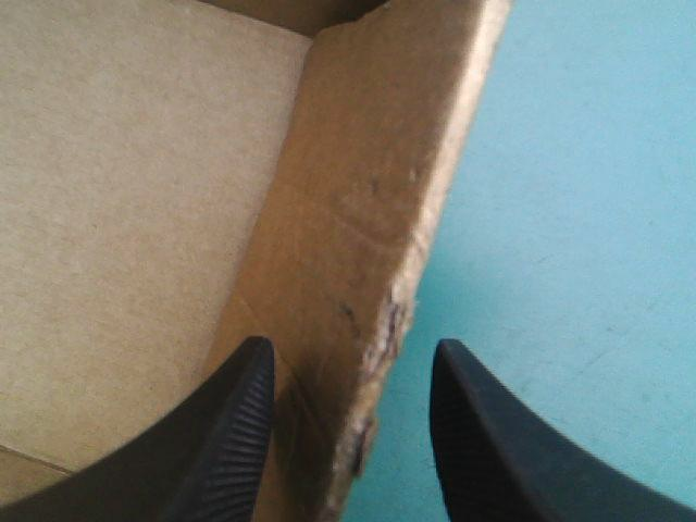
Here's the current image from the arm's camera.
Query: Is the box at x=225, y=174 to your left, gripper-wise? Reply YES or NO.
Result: YES
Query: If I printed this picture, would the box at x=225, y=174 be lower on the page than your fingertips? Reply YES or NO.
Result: NO
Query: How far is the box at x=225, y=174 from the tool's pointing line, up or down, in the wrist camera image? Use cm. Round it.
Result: up 3 centimeters
